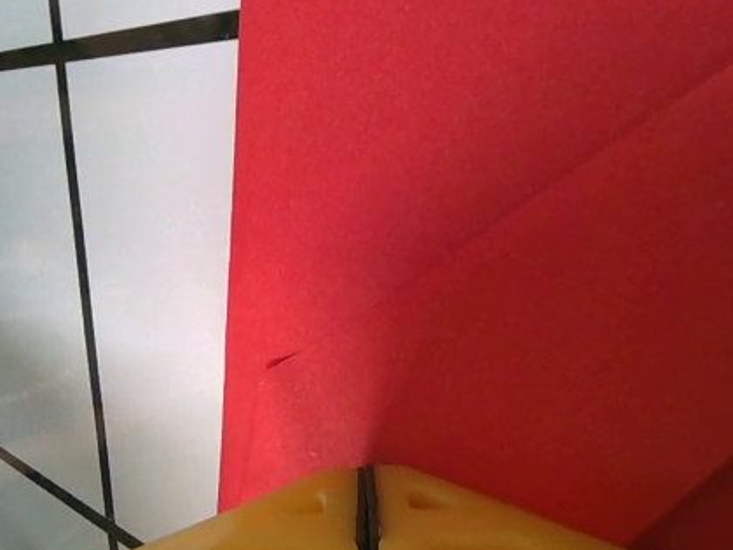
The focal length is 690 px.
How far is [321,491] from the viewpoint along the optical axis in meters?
0.081

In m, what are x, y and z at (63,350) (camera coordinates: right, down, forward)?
(-0.066, 0.016, 0.149)

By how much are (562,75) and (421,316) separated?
0.032 metres

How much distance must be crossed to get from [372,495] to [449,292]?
2.6 cm

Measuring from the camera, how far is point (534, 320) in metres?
0.072

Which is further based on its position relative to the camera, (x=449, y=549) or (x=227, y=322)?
(x=227, y=322)

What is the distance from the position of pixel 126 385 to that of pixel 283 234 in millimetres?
60

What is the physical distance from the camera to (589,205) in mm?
65

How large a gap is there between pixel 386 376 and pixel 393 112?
0.107 feet

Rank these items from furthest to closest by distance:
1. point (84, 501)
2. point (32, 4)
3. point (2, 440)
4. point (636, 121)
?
1. point (2, 440)
2. point (84, 501)
3. point (32, 4)
4. point (636, 121)

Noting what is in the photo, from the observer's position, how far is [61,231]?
0.139 metres

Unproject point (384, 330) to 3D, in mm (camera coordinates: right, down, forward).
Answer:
(2, 7, 86)

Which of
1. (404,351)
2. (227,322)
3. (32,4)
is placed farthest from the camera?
(32,4)

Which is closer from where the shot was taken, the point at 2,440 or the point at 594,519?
the point at 594,519

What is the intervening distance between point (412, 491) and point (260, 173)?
0.150ft

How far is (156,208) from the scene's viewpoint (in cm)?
11.6

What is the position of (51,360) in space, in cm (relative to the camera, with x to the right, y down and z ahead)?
(-7.1, 1.9, 15.4)

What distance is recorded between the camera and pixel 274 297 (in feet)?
0.322

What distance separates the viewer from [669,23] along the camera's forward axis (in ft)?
0.191

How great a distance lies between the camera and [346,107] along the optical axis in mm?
82

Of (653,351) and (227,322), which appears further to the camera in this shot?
(227,322)

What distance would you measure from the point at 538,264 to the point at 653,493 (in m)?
0.025

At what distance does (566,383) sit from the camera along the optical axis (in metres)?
0.072
